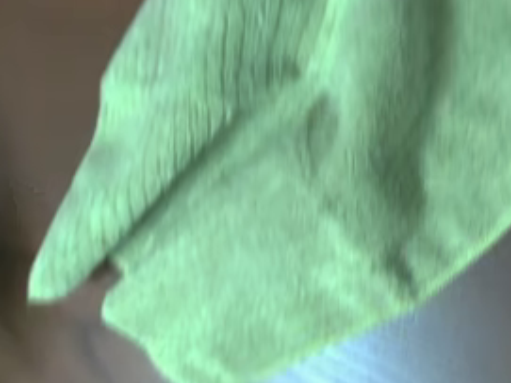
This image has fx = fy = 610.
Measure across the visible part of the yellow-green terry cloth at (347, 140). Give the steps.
Actual span ~ 20.6 cm
Endpoints: (139, 15), (500, 233)
Span in the image = sqrt((500 - 139)**2 + (233 - 15)**2) = 422 px
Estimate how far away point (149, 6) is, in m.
0.312
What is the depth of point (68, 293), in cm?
36.3
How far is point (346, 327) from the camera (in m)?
0.306
